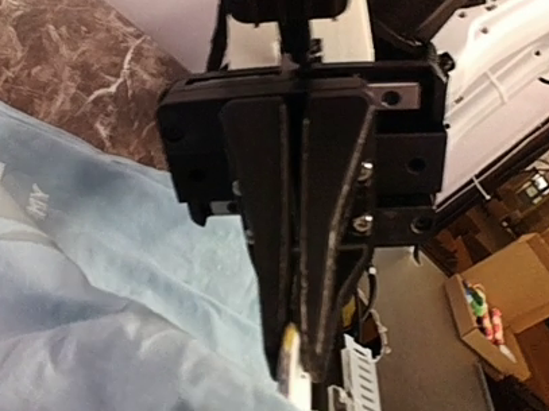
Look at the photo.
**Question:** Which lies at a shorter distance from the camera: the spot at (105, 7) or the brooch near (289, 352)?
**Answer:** the brooch near (289, 352)

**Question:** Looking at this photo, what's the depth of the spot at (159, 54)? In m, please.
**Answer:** roughly 0.520 meters

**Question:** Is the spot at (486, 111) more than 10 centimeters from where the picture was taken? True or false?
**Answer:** true

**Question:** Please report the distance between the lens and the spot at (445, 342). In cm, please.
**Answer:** roughly 60.1 centimeters

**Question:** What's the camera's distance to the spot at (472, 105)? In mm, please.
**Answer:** roughly 373 millimeters

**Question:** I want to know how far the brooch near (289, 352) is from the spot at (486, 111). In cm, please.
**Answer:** roughly 34.9 centimeters

